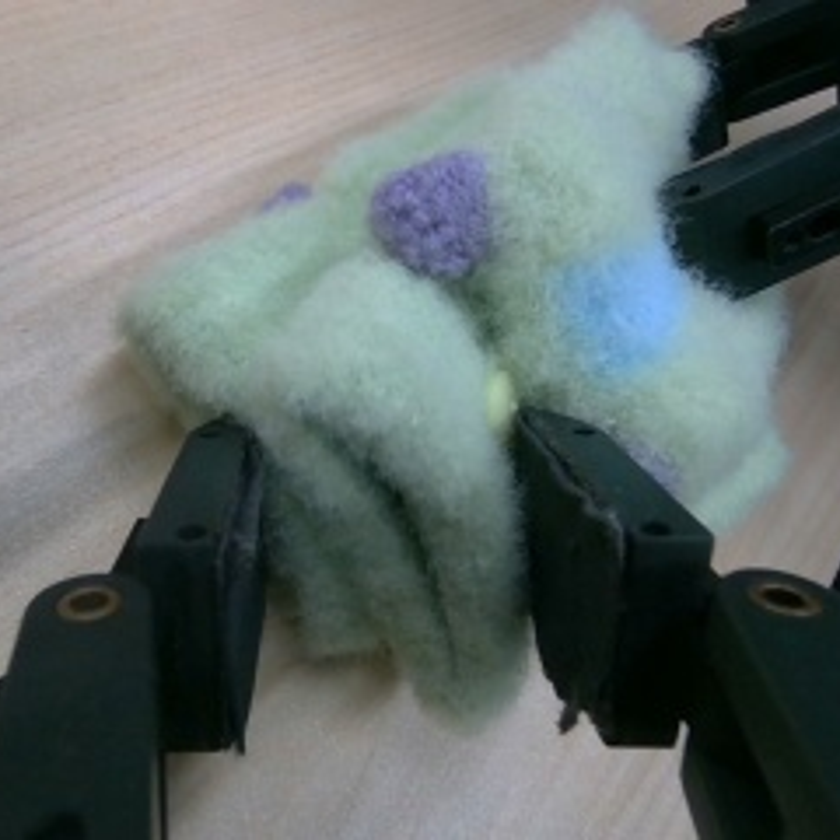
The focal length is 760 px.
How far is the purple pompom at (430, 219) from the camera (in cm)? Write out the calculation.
Physical size ≈ 1.7 cm
Opposite edges: (425, 161), (436, 276)
Apparent size = √((436 − 425)² + (276 − 161)²) = 116 px
Distance from the camera = focal length × physical size / apparent size = 760 × 1.7 / 116 = 11.1 cm
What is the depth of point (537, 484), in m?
0.086
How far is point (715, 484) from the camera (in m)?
0.102
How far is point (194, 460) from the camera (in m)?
0.084
